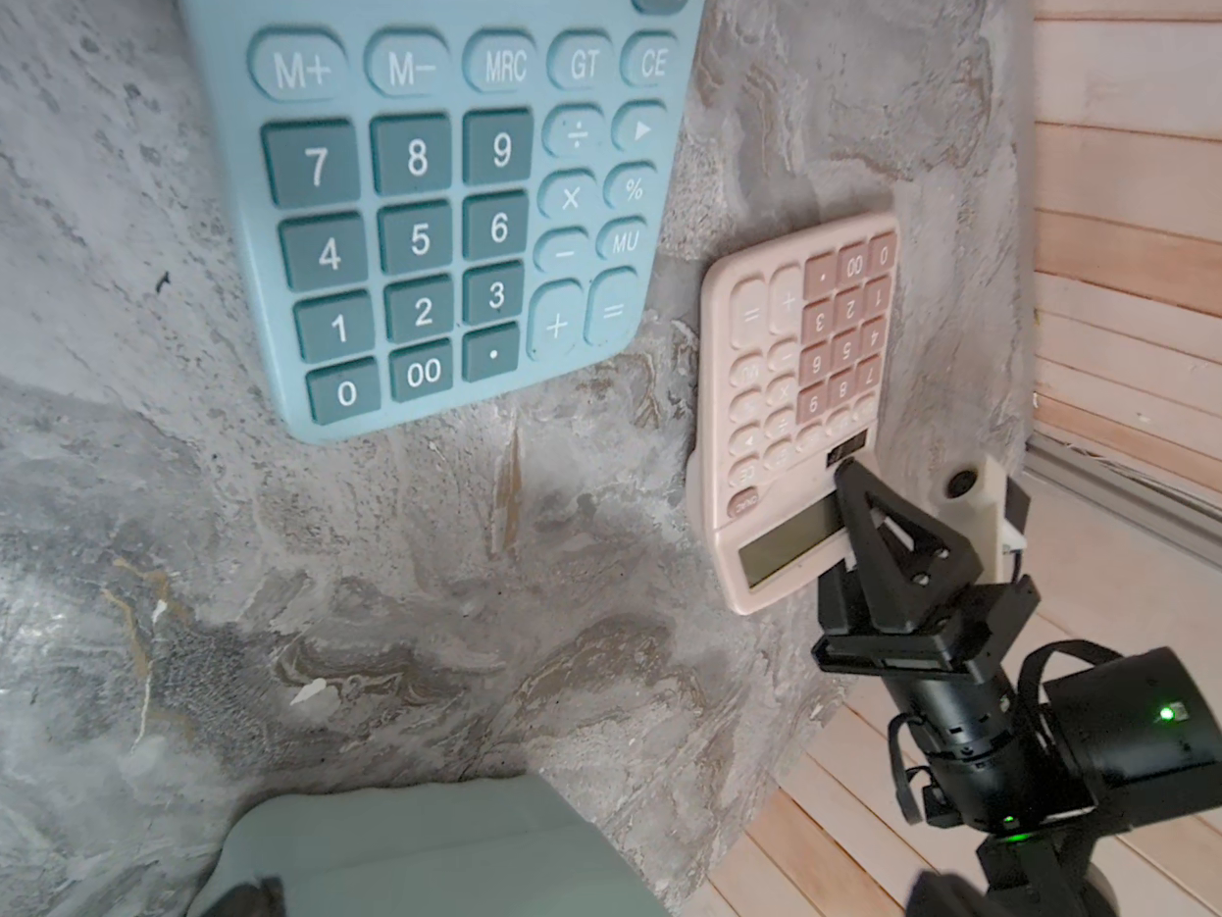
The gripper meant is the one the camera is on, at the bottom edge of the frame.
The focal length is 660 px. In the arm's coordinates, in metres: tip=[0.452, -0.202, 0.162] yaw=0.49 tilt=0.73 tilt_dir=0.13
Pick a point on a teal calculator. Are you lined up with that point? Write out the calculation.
Teal calculator: at (445, 211)
Where the gripper would land if lowered straight down: (261, 451)
Error right in the image ≈ 0.051 m
Error up in the image ≈ 0.053 m
Image right, in the arm's axes = (cos(yaw), sin(yaw)) = (cos(0.49), sin(0.49)) = (0.882, 0.471)
Image up, in the arm's axes = (-sin(yaw), cos(yaw)) = (-0.471, 0.882)
Move = error right × image right + error up × image up = 0.051 × (0.882, 0.471) + 0.053 × (-0.471, 0.882) = (0.020, 0.071) m
Goal = tip + move = (0.452, -0.202) + (0.020, 0.071) = (0.472, -0.131) m
Distance to move = √(0.020² + 0.071²) = 0.074 m
Lined up (within 0.02 m)? 0.074 ≥ 0.02, so no
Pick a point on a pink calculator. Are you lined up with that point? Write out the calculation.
Pink calculator: at (800, 376)
Where the gripper would land if lowered straight down: (261, 451)
Error right in the image ≈ 0.208 m
Error up in the image ≈ -0.039 m (measured parallel to the ground, though from here the point appears above the landing spot)
Image right, in the arm's axes = (cos(yaw), sin(yaw)) = (cos(0.49), sin(0.49)) = (0.882, 0.471)
Image up, in the arm's axes = (-sin(yaw), cos(yaw)) = (-0.471, 0.882)
Move = error right × image right + error up × image up = 0.208 × (0.882, 0.471) + (-0.039) × (-0.471, 0.882) = (0.202, 0.064) m
Goal = tip + move = (0.452, -0.202) + (0.202, 0.064) = (0.654, -0.138) m
Distance to move = √(0.202² + 0.064²) = 0.212 m
Lined up (within 0.02 m)? 0.212 ≥ 0.02, so no
